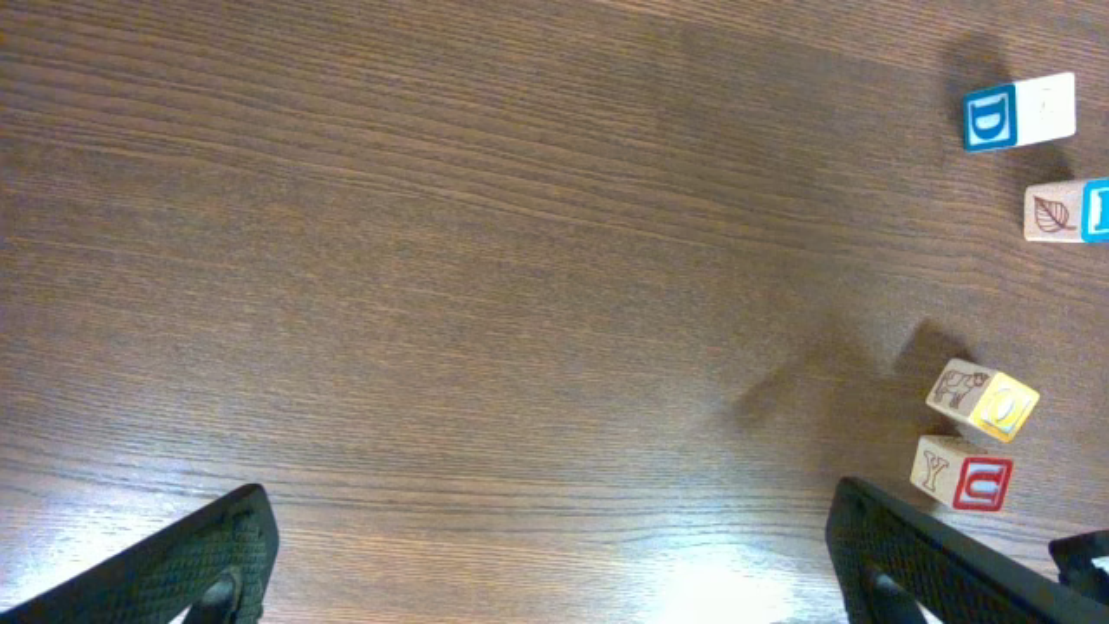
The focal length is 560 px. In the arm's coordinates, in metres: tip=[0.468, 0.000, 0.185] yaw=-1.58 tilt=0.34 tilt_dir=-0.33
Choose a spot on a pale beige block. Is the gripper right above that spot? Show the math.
Pale beige block: at (1052, 200)
Going straight down, the gripper lands at: (511, 329)
Gap right in the picture ≈ 0.280 m
Gap up in the picture ≈ 0.070 m
Picture right, in the arm's axes = (cos(yaw), sin(yaw)) = (cos(-1.58), sin(-1.58)) = (-0.009, -1.000)
Picture up, in the arm's axes = (-sin(yaw), cos(yaw)) = (1.000, -0.009)
Move = gap right * picture right + gap up * picture up = 0.280 * (-0.009, -1.000) + 0.070 * (1.000, -0.009) = (0.067, -0.281) m
Goal = tip + move = (0.468, 0.000) + (0.067, -0.281) = (0.535, -0.281) m
Length of the move = sqrt(0.067^2 + (-0.281)^2) = 0.289 m
Lined up (within 0.02 m)? 0.289 >= 0.02, so no
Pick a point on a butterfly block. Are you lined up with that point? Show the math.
Butterfly block: at (979, 397)
Going straight down, the gripper lands at: (511, 329)
Gap right in the picture ≈ 0.241 m
Gap up in the picture ≈ -0.033 m
Picture right, in the arm's axes = (cos(yaw), sin(yaw)) = (cos(-1.58), sin(-1.58)) = (-0.009, -1.000)
Picture up, in the arm's axes = (-sin(yaw), cos(yaw)) = (1.000, -0.009)
Move = gap right * picture right + gap up * picture up = 0.241 * (-0.009, -1.000) + (-0.033) * (1.000, -0.009) = (-0.035, -0.241) m
Goal = tip + move = (0.468, 0.000) + (-0.035, -0.241) = (0.433, -0.241) m
Length of the move = sqrt((-0.035)^2 + (-0.241)^2) = 0.244 m
Lined up (within 0.02 m)? 0.244 >= 0.02, so no
